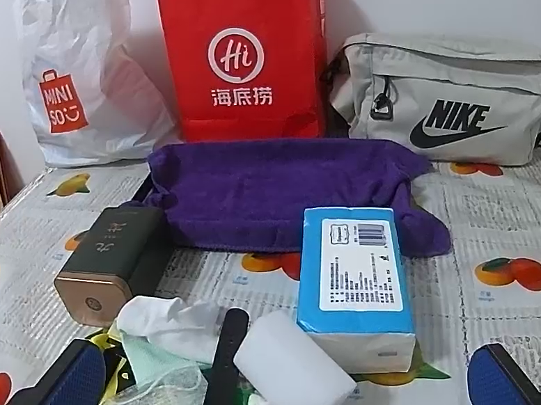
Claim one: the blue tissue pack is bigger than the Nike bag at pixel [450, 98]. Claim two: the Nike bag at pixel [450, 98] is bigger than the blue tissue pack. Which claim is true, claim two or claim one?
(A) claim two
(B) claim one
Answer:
A
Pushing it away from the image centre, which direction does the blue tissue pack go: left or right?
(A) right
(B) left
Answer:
A
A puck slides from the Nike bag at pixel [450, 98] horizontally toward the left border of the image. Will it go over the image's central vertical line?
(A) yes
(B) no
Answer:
A
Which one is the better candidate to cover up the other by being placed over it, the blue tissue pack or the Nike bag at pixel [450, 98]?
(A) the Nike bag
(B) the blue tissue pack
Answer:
A
